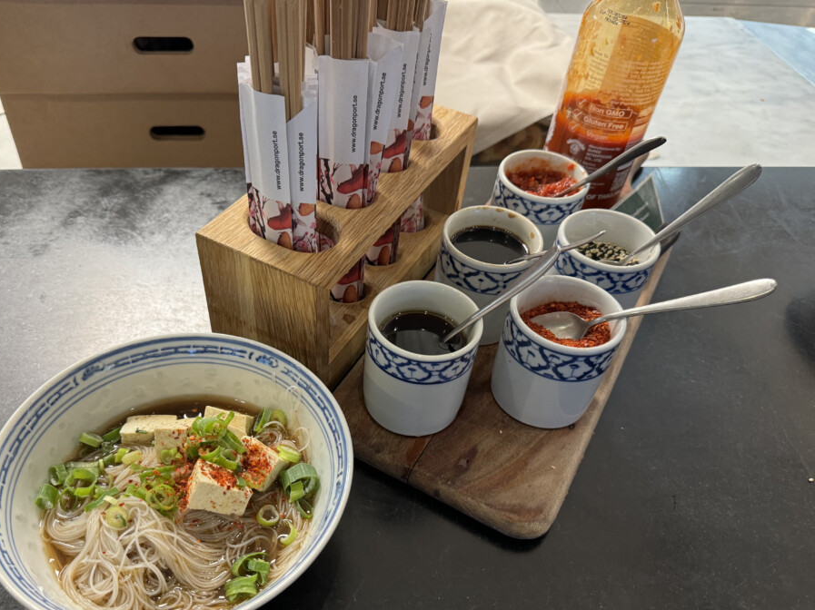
As the crow flies, the blue and white condiment cup seen at (x=417, y=374) to the chopstick wrapper seen at (x=280, y=165) is 119 mm.
The photo places the chopstick wrapper seen at (x=280, y=165) at a depth of 403 mm.
Of the cardboard box seen at (x=125, y=131) and the blue and white porcelain bowl seen at (x=113, y=400), the lower depth value goes to the blue and white porcelain bowl.
From the lens, the blue and white condiment cup seen at (x=417, y=374) is about 425 mm away.
The distance between the lens and the spot at (x=430, y=324) is 461 mm.
Relative to the camera, the stainless steel spoon seen at (x=688, y=302) sits at a depth of 456 mm.
